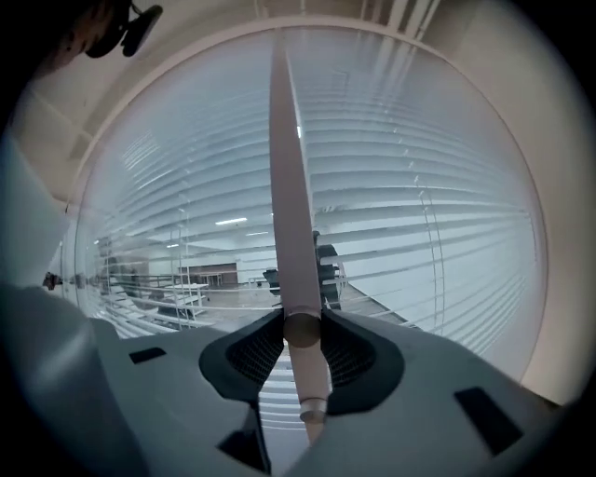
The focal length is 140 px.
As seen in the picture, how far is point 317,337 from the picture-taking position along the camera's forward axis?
9.4 centimetres

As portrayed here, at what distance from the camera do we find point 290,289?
0.366 ft

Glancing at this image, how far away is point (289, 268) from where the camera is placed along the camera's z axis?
0.114m

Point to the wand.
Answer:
(291, 234)
